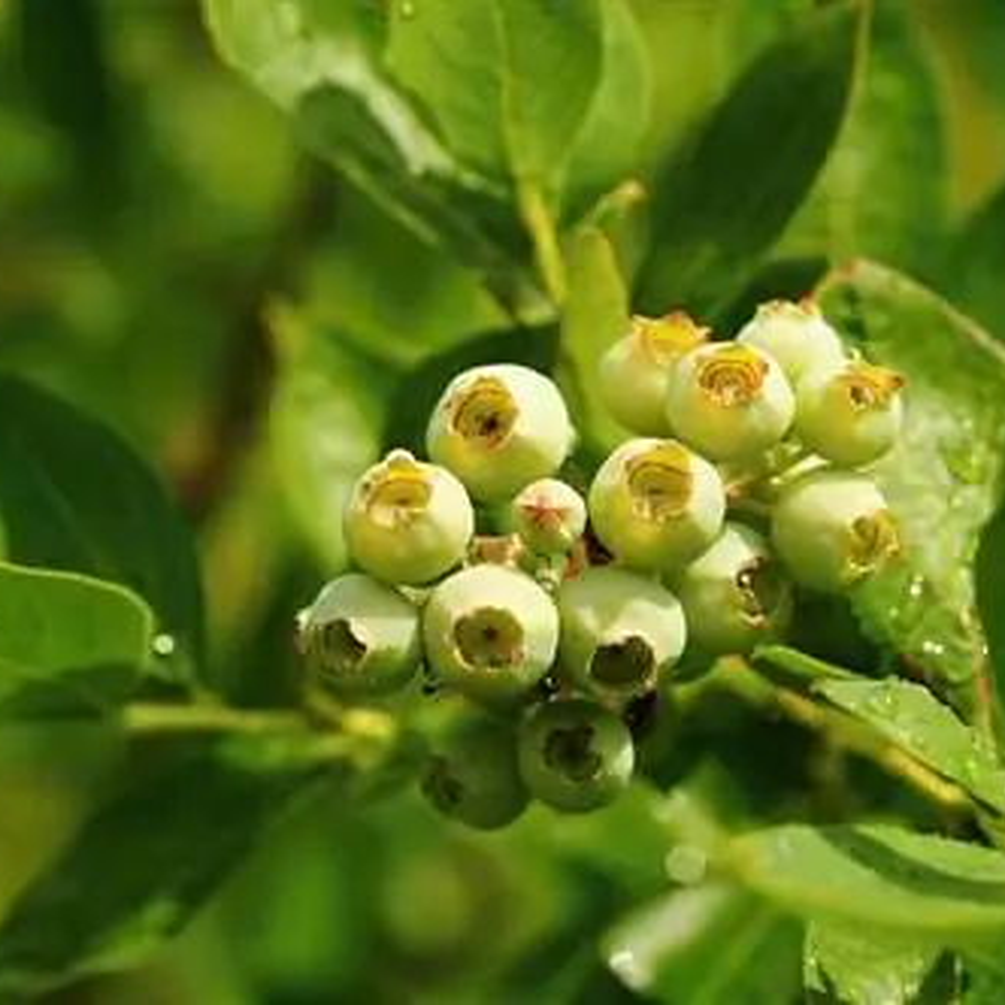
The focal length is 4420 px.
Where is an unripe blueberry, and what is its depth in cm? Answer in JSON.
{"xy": [500, 431], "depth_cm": 33.5}
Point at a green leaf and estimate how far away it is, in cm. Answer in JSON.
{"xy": [930, 461], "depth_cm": 36.0}
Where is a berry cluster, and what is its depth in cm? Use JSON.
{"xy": [606, 549], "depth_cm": 33.6}
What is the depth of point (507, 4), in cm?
36.5
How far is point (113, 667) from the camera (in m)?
0.364
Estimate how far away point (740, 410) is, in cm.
33.3
